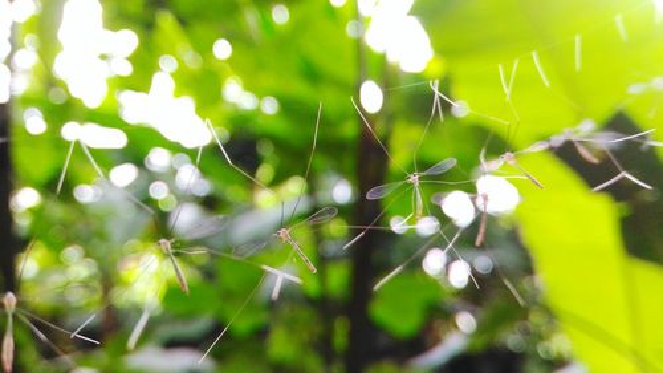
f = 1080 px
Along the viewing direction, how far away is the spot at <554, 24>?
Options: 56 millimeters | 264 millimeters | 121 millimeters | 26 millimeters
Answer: 264 millimeters
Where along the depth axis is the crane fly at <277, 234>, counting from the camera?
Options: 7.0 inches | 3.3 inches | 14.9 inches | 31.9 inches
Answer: 7.0 inches
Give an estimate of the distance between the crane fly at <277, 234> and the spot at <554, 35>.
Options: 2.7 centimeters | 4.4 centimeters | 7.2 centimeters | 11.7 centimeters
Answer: 11.7 centimeters
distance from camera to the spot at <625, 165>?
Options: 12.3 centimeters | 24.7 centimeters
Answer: 24.7 centimeters
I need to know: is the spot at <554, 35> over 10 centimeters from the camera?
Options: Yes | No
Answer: Yes
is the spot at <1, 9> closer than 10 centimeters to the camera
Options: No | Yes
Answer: No
